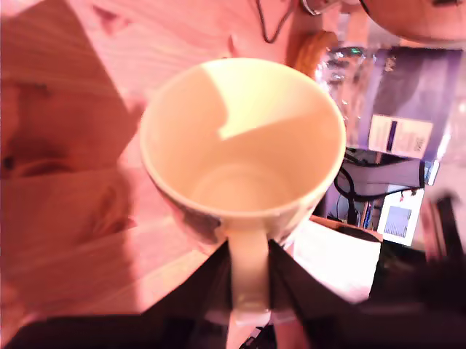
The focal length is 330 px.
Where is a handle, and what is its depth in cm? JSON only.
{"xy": [248, 245], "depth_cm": 11.6}
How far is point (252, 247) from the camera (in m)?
0.115
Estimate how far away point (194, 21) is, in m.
0.259
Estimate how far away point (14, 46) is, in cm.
14.9
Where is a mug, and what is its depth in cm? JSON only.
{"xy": [243, 138], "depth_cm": 18.6}
